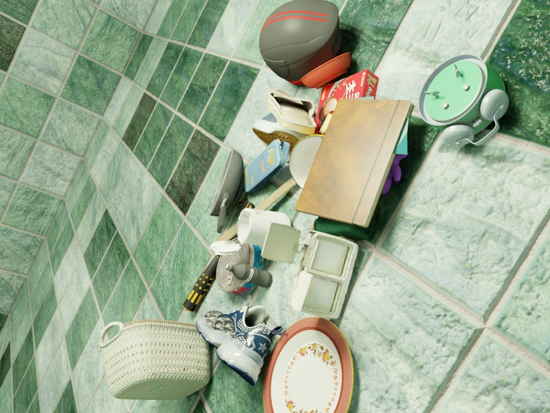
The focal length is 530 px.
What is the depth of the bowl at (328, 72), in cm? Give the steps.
Edges: (302, 83), (350, 55)
True size across the line of sight ≈ 12.2 cm
Size in pixels = sqrt((350 - 302)^2 + (83 - 55)^2) = 56 px
Depth = focal length * true size / size in pixels = 530 * 12.2 / 56 = 115.5 cm
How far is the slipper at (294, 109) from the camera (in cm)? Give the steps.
Edges: (267, 104), (315, 123)
True size across the line of sight ≈ 11.5 cm
Size in pixels = sqrt((315 - 267)^2 + (123 - 104)^2) = 52 px
Depth = focal length * true size / size in pixels = 530 * 11.5 / 52 = 117.2 cm
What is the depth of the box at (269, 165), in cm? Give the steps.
Edges: (288, 143), (244, 187)
True size across the line of sight ≈ 14.5 cm
Size in pixels = sqrt((288 - 244)^2 + (187 - 143)^2) = 62 px
Depth = focal length * true size / size in pixels = 530 * 14.5 / 62 = 124.0 cm
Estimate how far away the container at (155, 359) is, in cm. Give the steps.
Edges: (102, 359), (210, 359)
True size across the line of sight ≈ 24.1 cm
Size in pixels = 210 - 102 = 108 px
Depth = focal length * true size / size in pixels = 530 * 24.1 / 108 = 118.3 cm
